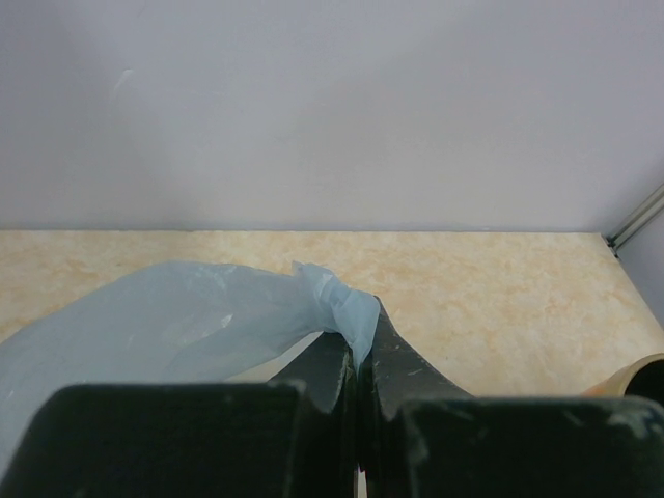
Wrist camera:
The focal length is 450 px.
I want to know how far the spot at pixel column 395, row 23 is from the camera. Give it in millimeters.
Around 500 millimeters.

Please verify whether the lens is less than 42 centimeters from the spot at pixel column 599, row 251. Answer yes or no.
no

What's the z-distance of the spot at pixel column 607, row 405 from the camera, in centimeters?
Roughly 3.3 centimeters.

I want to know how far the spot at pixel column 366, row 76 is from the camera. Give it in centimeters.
Approximately 54.7 centimeters.

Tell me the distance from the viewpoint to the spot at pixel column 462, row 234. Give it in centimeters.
Roughly 82.8 centimeters from the viewpoint.

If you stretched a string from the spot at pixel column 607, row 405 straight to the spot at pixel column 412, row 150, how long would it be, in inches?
About 25.6 inches apart.

